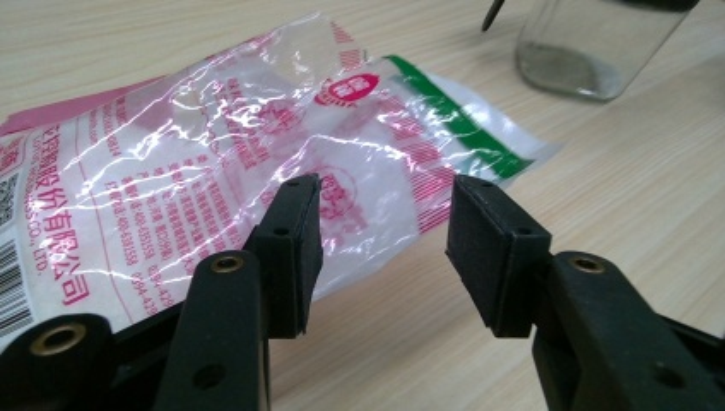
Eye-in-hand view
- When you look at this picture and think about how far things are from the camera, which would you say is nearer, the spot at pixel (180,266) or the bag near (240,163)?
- The spot at pixel (180,266)
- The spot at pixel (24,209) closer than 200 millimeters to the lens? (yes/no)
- Yes
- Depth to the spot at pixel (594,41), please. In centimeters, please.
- 23 centimeters
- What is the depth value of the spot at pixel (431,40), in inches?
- 11 inches
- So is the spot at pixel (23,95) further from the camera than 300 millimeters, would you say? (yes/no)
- No
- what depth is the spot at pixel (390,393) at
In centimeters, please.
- 14 centimeters
